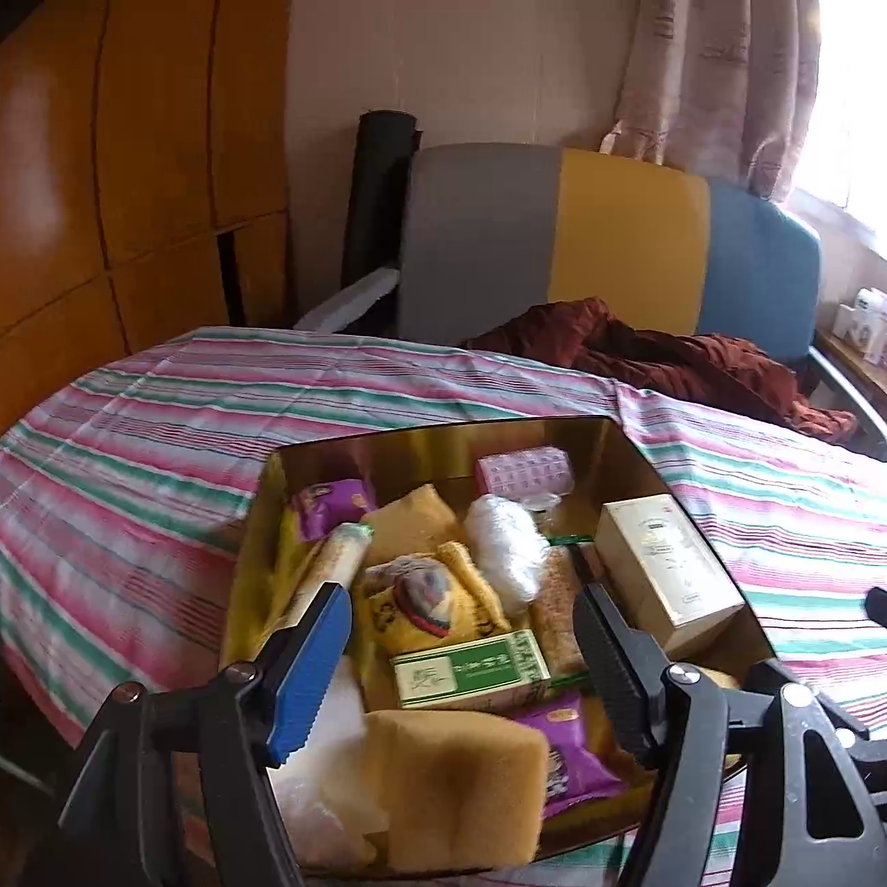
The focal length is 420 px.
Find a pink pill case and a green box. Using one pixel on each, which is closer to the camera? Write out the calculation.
Pink pill case: at (525, 467), depth ≈ 30.1 cm
Green box: at (467, 669), depth ≈ 18.1 cm
Depths: 18.1 < 30.1
Closer to the camera: green box
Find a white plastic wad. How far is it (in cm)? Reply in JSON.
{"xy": [504, 546], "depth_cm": 22.9}
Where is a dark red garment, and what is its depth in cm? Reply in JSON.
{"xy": [661, 355], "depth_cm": 57.4}
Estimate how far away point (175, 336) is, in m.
0.811
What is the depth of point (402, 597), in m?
0.187
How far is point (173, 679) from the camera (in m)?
0.190
